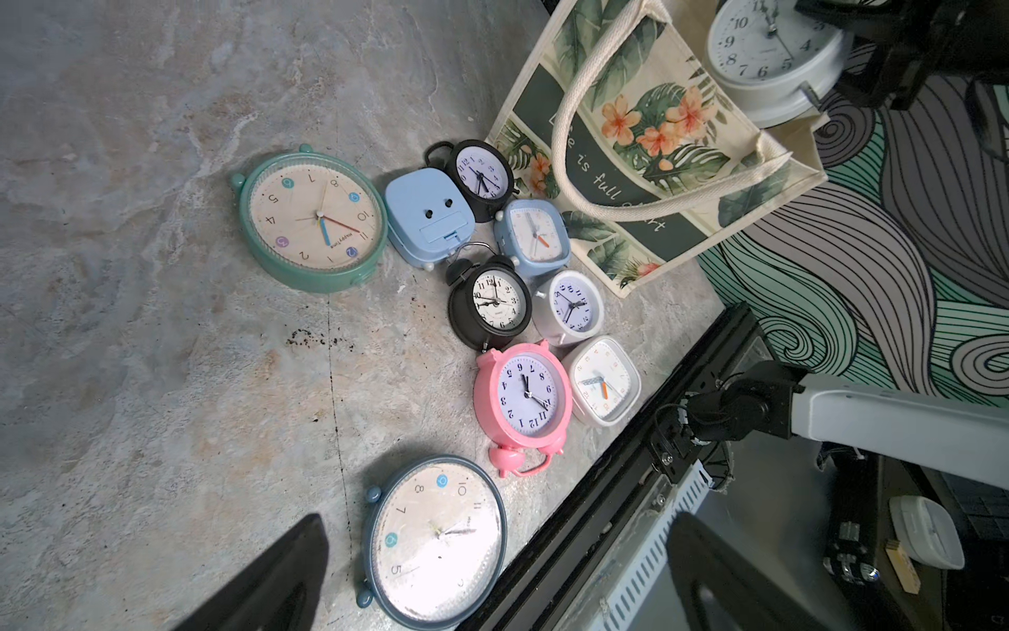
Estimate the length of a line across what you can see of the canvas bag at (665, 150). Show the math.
Real size ~ 28.8 cm
Opposite edges: (546, 28), (741, 228)
Apparent size = sqrt((741 - 546)**2 + (228 - 28)**2) = 279 px
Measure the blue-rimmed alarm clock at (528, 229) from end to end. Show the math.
Real size ~ 9.7 cm
Opposite edges: (515, 199), (547, 272)
Apparent size = sqrt((547 - 515)**2 + (272 - 199)**2) = 80 px
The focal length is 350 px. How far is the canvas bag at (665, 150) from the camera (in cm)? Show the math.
Depth = focal length * real size / apparent size = 350 * 28.8 / 279 = 36.1 cm
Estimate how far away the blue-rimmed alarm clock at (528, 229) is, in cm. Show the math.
Depth = focal length * real size / apparent size = 350 * 9.7 / 80 = 42.4 cm
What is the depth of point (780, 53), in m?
0.299
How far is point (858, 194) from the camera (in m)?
0.537
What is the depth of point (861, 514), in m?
0.592
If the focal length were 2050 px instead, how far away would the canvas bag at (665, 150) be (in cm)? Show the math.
Depth = focal length * real size / apparent size = 2050 * 28.8 / 279 = 211.6 cm
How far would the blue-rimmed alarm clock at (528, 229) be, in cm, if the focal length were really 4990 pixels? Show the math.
Depth = focal length * real size / apparent size = 4990 * 9.7 / 80 = 605.0 cm
